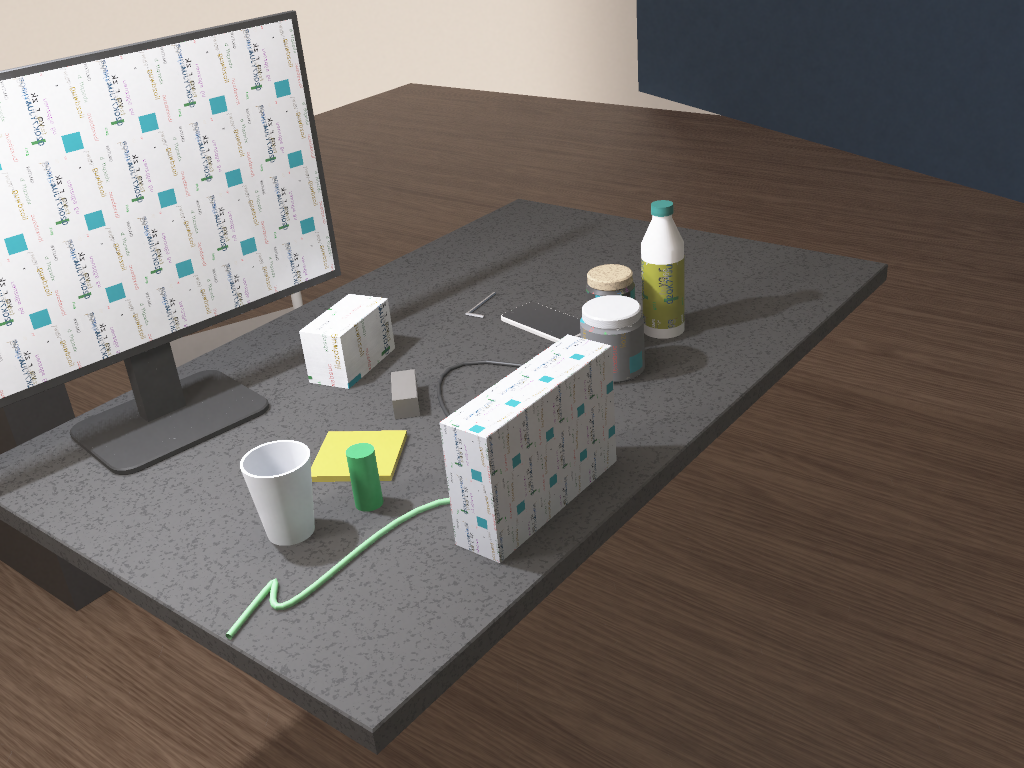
| the tile near (337, 444) depth estimate | 1.3 m. |
| Euclidean the bottle near (662, 274)–the phone near (543, 321) | 0.2 m. |
| straight-line distance the jar near (617, 331) to the tile near (337, 444) | 0.4 m. |
| which farther the jar near (617, 331) vs the point at (597, 689) | The point at (597, 689). |
| the bottle near (662, 274) depth from viewpoint | 1.4 m. |
| the point at (225, 274) depth value | 1.4 m. |
| depth of the phone near (543, 321) | 1.5 m. |
